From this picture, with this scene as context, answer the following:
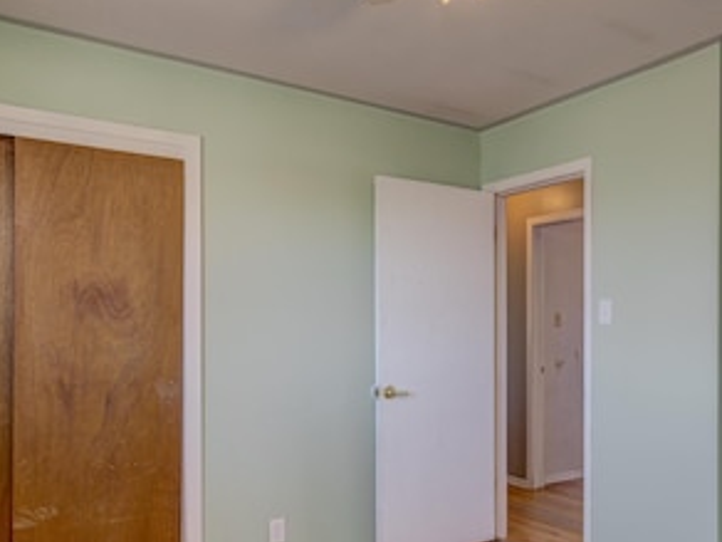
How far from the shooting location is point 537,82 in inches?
125

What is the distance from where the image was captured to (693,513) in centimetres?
250

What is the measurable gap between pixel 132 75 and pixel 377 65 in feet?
3.22

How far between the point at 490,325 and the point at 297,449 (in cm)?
125

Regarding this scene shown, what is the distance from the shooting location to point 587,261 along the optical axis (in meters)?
3.17

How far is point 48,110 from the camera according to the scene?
2999 millimetres

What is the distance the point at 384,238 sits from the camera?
3516 millimetres

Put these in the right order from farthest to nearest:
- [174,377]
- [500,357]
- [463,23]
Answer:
[500,357], [174,377], [463,23]

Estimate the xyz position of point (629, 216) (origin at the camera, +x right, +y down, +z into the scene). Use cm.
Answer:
(120, -25, 294)

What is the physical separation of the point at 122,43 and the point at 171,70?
20 centimetres

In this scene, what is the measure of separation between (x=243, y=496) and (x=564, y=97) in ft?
7.90

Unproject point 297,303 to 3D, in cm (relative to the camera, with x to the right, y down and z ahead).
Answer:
(-27, 17, 339)

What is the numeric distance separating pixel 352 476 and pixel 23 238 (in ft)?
5.60

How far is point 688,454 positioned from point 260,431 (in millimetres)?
1906

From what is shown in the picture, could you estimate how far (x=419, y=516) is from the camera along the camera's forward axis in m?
3.46

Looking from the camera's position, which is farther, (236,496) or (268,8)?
(236,496)

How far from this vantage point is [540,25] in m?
2.60

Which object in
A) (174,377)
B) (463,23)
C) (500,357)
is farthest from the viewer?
(500,357)

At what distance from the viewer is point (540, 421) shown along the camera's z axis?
5083 millimetres

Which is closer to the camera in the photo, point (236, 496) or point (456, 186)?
point (236, 496)

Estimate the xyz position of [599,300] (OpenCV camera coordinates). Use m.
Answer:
(1.12, 0.13, 3.08)

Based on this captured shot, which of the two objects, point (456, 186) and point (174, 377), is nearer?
point (174, 377)

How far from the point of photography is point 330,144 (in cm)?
354
